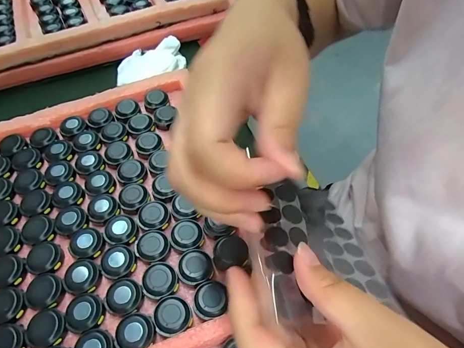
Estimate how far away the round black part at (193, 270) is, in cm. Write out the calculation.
Endpoints: (196, 249), (196, 286)
Real size ≈ 3.1 cm
Apparent size = 286 - 249 = 37 px
Focal length ≈ 300 px
Distance = focal length * real size / apparent size = 300 * 3.1 / 37 = 25.1 cm
